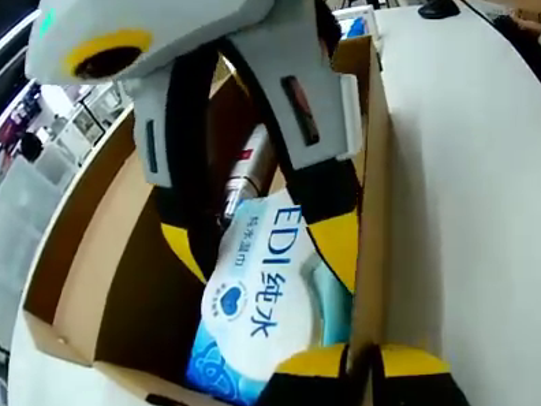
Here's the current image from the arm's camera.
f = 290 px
1. Point column 413, row 26 is how far from the camera, in cm? A rough figure will do. Return JSON.
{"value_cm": 42}
2. Give the depth of point column 476, row 138 relative to the camera. (in cm) A rough figure will do. Return JSON.
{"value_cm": 21}
3. depth check: point column 164, row 74 beyond point column 392, row 114? Return JSON.
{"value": false}
4. Tell me the distance from the viewpoint to point column 411, row 85. (in cm) A rough figure will do. Return JSON.
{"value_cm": 30}
5. Could you check if point column 455, row 84 is closer to the camera than 14 cm? Return JSON.
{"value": false}
6. Point column 164, row 74 and point column 392, row 114: distance, in cm? A rough figure will do. Return JSON.
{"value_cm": 24}
